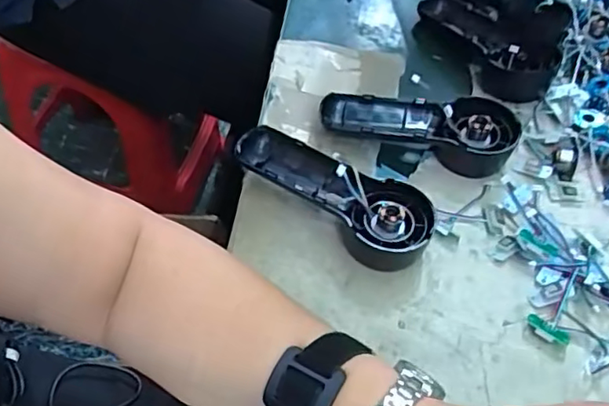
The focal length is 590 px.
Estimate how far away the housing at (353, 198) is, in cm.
42.6
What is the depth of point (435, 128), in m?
0.44
